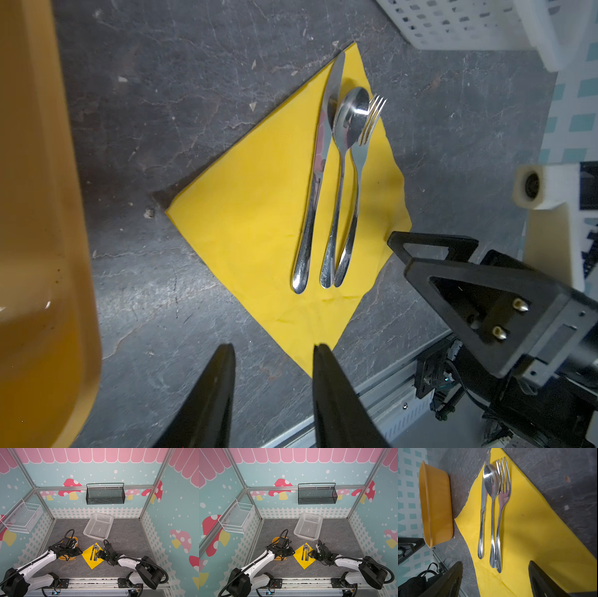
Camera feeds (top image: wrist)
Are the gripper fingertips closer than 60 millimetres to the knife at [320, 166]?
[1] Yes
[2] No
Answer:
[2] No
